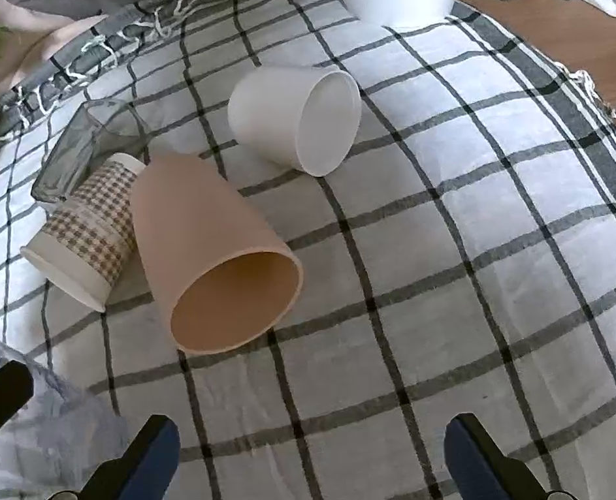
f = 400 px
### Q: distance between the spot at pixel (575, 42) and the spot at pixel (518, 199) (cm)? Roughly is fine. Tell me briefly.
I'd say 23 cm.

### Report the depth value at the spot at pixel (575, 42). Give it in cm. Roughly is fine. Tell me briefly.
30 cm.

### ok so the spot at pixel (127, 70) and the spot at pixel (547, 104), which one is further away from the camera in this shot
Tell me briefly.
The spot at pixel (127, 70), it's more distant.

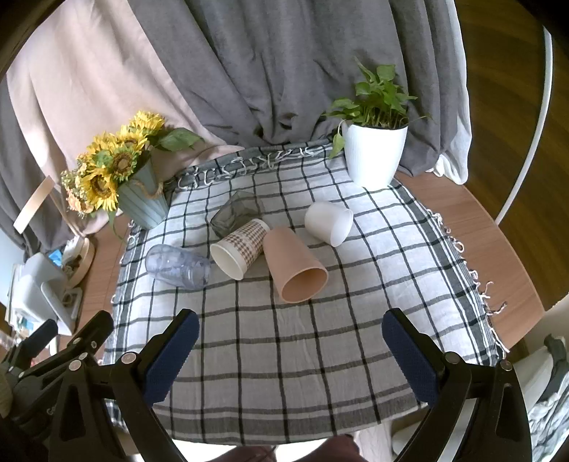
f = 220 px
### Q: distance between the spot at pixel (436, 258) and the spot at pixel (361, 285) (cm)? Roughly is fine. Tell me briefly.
I'd say 16 cm.

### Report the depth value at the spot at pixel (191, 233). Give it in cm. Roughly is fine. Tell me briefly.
47 cm.

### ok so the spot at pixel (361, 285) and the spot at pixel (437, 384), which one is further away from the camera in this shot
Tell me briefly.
The spot at pixel (361, 285), it's more distant.

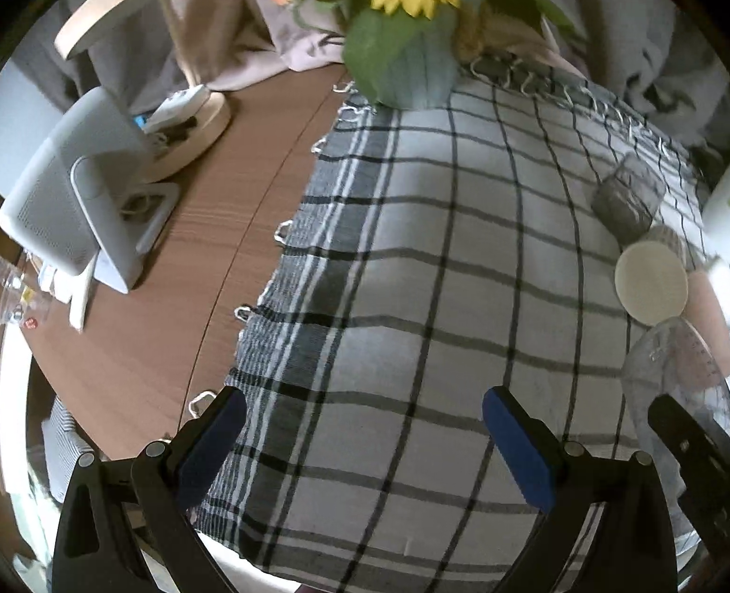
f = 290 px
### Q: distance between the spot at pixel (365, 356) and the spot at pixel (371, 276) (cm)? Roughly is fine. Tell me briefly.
I'd say 6 cm.

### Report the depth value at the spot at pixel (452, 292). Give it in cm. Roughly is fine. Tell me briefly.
20 cm.

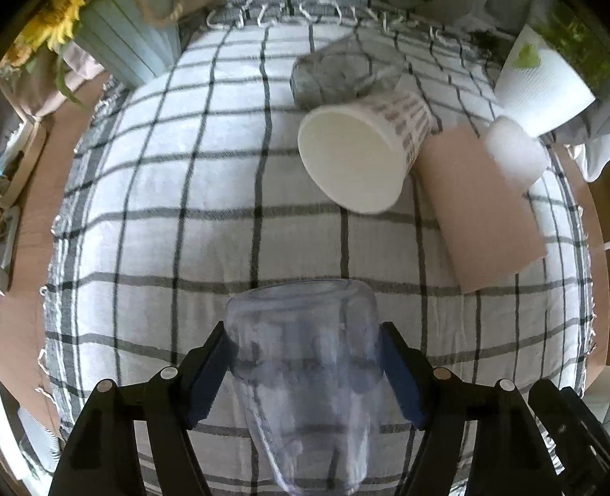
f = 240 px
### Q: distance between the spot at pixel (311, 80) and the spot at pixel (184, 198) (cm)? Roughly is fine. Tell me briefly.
I'd say 14 cm.

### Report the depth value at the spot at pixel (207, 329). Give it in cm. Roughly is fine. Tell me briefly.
15 cm.

